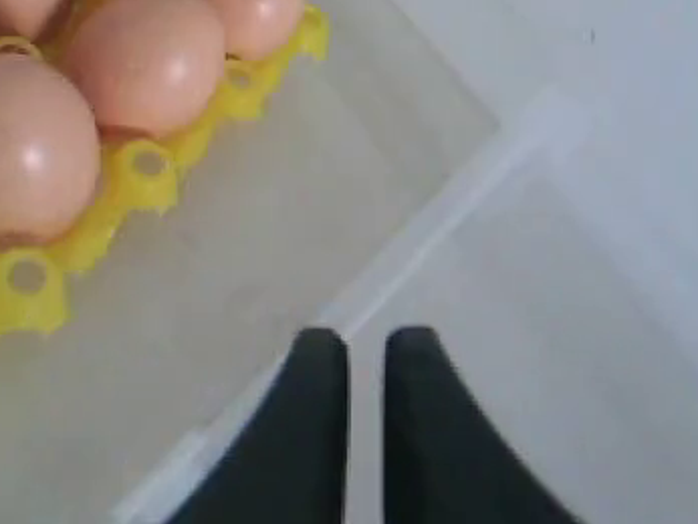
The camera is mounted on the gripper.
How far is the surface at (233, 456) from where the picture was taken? 90 mm
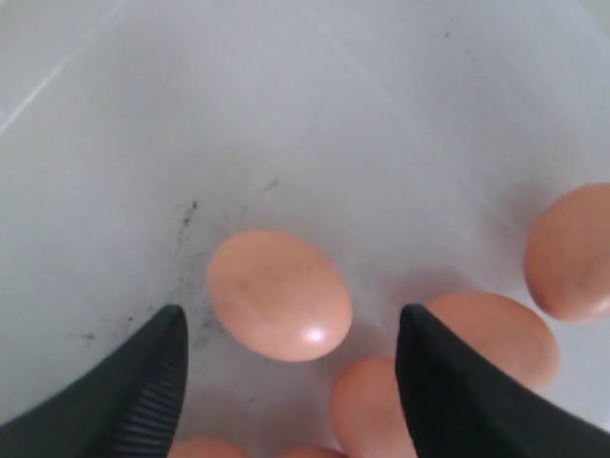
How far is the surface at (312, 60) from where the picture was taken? 208 mm
